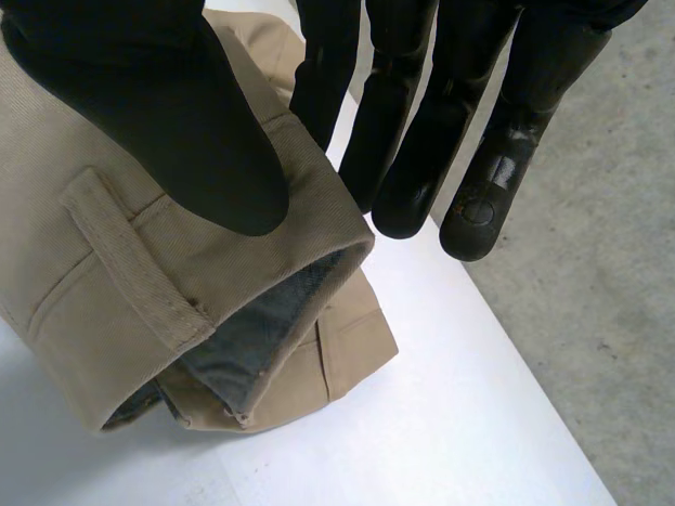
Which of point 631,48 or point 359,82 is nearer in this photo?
point 631,48

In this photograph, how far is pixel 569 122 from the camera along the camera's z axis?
0.590 meters

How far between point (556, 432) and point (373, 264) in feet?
1.216

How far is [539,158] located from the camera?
2.016ft

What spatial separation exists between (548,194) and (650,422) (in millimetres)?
341

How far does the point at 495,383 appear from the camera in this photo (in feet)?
1.925

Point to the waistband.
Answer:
(309,208)

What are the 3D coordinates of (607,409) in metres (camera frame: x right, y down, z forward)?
(0.386, 0.224, 0.609)

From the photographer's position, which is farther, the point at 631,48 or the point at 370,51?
the point at 370,51

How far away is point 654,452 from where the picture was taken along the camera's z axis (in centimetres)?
58.6

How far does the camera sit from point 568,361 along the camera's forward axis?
628mm

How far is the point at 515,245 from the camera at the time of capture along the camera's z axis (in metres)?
0.647

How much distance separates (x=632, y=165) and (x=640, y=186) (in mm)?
31

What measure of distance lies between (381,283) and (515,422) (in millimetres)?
264

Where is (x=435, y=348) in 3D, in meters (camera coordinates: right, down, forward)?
(0.124, 0.121, 0.543)

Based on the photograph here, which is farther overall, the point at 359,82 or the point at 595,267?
the point at 359,82

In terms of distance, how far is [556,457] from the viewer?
1.923 ft

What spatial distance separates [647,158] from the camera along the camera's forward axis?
55.0cm
